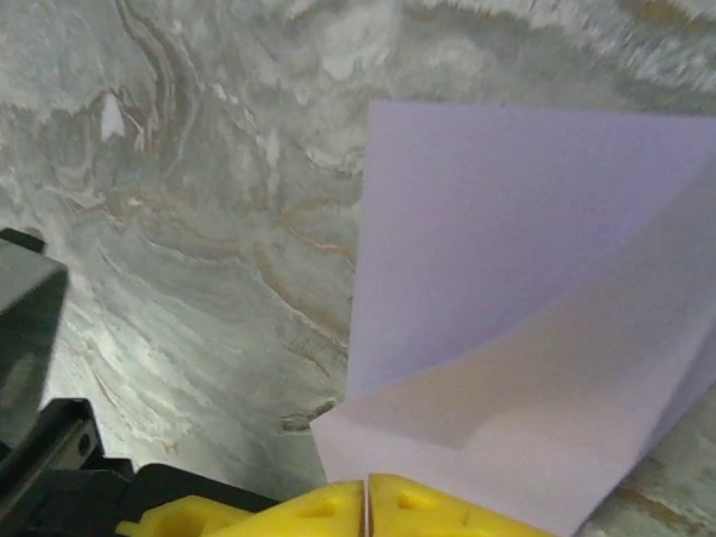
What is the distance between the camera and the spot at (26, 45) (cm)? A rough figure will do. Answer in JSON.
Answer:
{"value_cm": 29}
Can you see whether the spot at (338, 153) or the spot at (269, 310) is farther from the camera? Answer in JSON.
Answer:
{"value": "spot at (269, 310)"}
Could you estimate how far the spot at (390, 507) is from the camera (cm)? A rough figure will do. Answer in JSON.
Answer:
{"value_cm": 8}
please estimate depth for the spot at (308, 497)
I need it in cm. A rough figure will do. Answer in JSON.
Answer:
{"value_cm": 8}
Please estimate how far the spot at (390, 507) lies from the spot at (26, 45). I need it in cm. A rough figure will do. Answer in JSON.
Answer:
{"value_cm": 31}
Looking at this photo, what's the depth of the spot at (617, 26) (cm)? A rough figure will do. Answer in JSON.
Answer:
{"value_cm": 9}
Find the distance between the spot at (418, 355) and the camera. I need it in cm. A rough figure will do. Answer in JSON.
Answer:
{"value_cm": 12}
